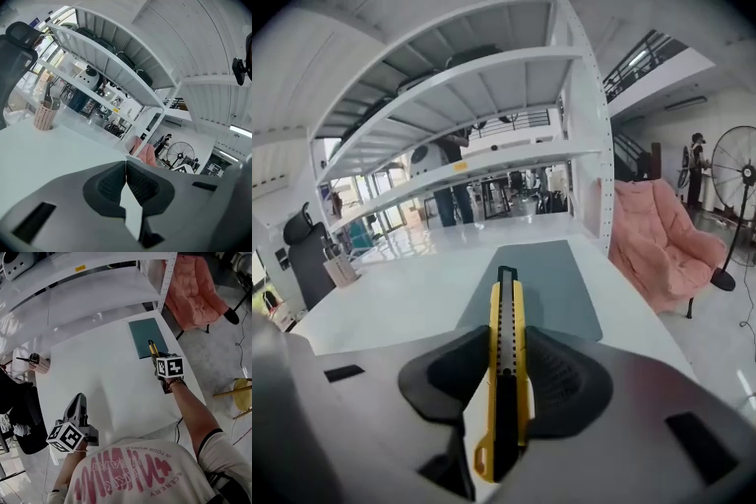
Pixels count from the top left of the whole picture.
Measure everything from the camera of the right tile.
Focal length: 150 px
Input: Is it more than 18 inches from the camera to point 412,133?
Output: yes
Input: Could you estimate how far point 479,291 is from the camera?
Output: 23.3 centimetres
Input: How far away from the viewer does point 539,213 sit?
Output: 178.9 centimetres
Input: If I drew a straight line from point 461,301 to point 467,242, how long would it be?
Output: 79.5 centimetres
